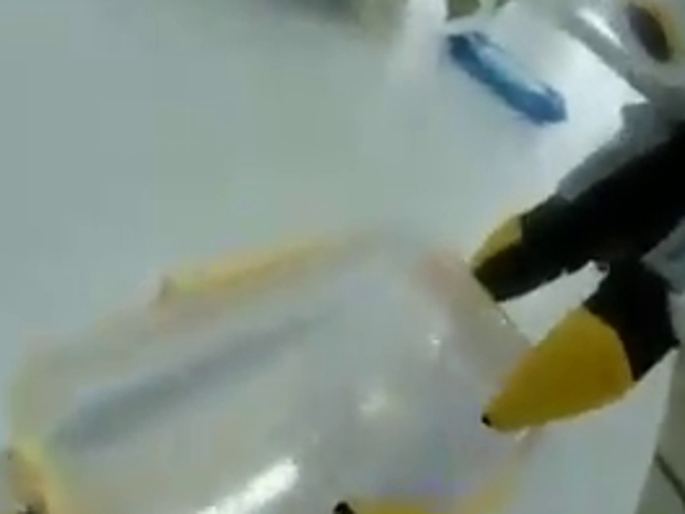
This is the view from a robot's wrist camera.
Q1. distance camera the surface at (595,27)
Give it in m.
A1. 3.502 metres

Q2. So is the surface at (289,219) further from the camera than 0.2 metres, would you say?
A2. Yes

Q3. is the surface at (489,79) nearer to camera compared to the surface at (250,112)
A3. No

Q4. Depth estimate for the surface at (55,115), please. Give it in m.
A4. 0.281 metres

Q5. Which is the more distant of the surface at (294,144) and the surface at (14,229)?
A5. The surface at (294,144)

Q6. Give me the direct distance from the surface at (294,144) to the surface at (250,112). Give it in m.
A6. 0.039 metres

